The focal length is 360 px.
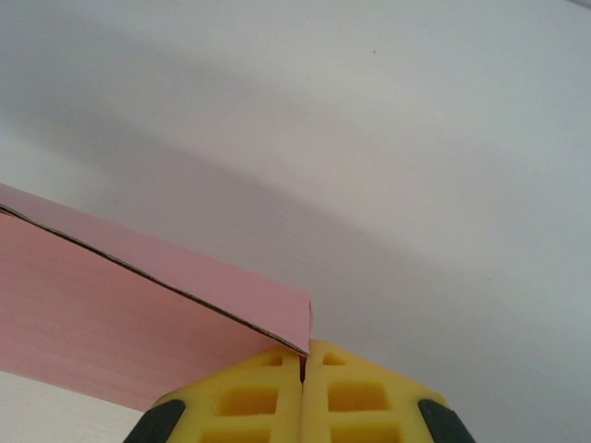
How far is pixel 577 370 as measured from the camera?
214 millimetres

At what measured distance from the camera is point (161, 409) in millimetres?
61

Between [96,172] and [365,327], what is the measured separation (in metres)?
0.189

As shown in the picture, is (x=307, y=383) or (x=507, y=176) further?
(x=507, y=176)

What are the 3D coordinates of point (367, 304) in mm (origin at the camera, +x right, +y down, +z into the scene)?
(42, 49, 213)

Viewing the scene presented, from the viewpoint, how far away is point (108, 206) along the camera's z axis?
215 mm

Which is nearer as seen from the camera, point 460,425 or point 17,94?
point 460,425

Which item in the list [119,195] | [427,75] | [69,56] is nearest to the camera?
[119,195]

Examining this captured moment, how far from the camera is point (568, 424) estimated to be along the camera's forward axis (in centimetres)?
20.1

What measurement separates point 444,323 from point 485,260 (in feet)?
0.177

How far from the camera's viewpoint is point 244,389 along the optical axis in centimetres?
7.1

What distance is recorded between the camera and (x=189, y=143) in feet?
0.787

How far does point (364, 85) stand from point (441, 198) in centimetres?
10.8

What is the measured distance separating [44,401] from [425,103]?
0.995 feet

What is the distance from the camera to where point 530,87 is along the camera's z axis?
306mm

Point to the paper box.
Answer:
(112,323)

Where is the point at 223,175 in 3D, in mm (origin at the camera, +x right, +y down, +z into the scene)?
(-47, -29, 234)

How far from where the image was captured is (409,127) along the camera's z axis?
272 mm
